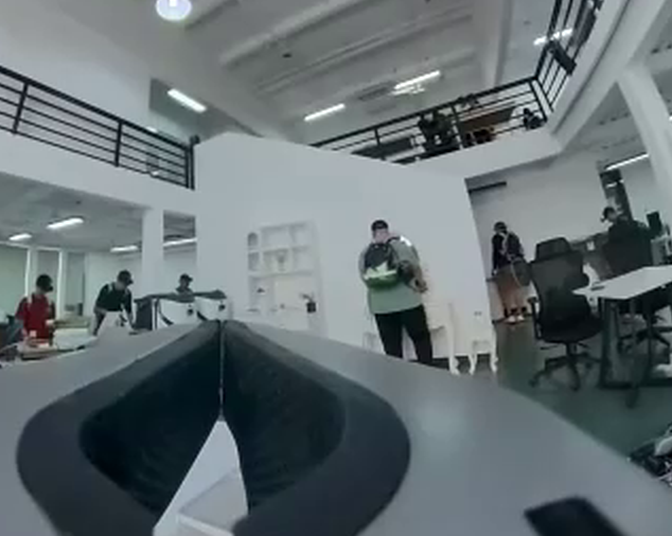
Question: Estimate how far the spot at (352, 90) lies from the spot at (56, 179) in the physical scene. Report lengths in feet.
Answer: 22.5

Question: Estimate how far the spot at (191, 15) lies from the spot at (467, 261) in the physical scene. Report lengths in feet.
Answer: 18.7

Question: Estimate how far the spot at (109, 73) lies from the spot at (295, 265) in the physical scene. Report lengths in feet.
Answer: 12.6

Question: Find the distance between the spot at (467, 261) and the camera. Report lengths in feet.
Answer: 11.7

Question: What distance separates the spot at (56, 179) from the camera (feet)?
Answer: 8.4

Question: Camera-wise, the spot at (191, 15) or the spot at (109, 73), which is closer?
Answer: spot at (109, 73)

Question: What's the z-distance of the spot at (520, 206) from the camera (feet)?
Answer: 16.9

